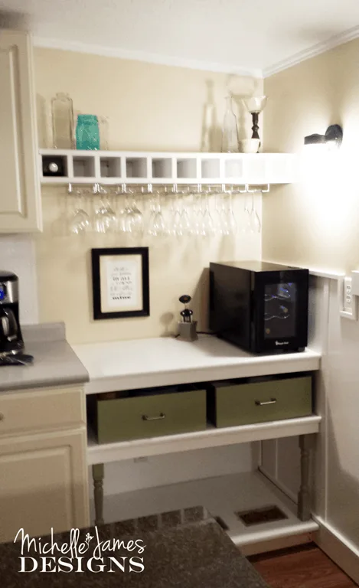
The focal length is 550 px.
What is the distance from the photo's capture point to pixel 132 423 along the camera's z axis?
2186 millimetres

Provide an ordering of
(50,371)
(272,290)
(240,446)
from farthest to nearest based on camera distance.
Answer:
(240,446) > (272,290) > (50,371)

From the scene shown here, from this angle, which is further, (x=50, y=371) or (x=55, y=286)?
(x=55, y=286)

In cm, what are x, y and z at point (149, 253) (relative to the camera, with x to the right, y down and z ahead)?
(-15, -21, 274)

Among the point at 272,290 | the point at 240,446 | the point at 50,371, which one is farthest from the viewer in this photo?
the point at 240,446

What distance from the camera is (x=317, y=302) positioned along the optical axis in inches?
97.2

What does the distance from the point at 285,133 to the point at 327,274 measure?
0.77 m

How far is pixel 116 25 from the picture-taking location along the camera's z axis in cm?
219

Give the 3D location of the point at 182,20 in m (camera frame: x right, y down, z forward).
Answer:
(0.01, -1.06, 2.11)

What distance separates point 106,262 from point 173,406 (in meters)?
0.82

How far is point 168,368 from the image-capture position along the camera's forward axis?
7.32 ft

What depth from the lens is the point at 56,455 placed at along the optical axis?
201 centimetres

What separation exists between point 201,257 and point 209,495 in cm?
122

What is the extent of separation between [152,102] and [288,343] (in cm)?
132

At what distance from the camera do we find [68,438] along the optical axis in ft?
6.64

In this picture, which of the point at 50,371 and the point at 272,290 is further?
the point at 272,290

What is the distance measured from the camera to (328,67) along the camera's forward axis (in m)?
2.30

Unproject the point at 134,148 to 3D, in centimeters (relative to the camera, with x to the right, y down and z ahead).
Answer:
(-22, -70, 264)

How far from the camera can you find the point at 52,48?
2.46m

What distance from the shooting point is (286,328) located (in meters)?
2.45

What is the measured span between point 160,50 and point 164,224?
2.65ft

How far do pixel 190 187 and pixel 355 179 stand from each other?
2.75 ft
